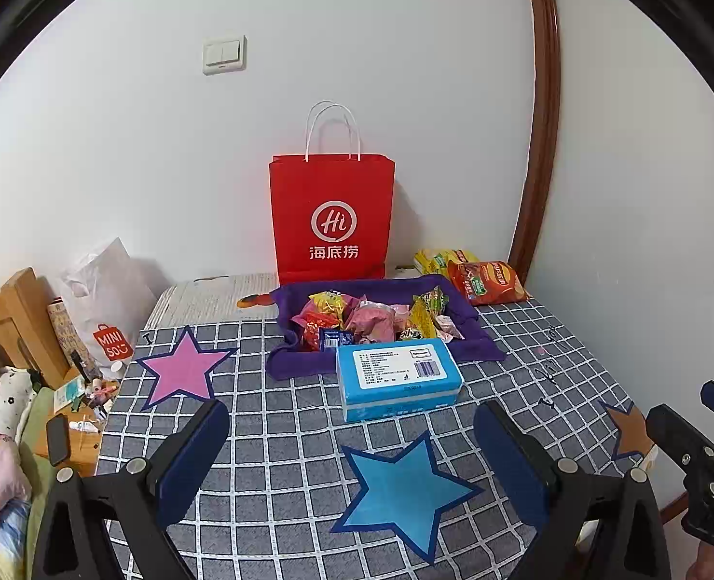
Please tell me the depth of the blue star located at (405, 494) as seen from the camera.

10.4 inches

Give me the depth of the white shopping bag located at (101, 311).

17.8 inches

Estimate depth: the red paper bag located at (333, 219).

21.4 inches

Measured from the camera, is the checked tablecloth located at (270, 465) farther than the spot at (589, 259)?

no

How far back from the lens is the spot at (306, 335)?

17.9 inches

What distance is there between the white shopping bag located at (101, 311) and the blue star located at (405, 494)?

25.7 inches

Which has the larger distance to the camera, the blue box located at (398, 379) or the spot at (524, 176)?

the spot at (524, 176)

Camera-to-purple cloth tray located at (289, 364) range?

15.9 inches

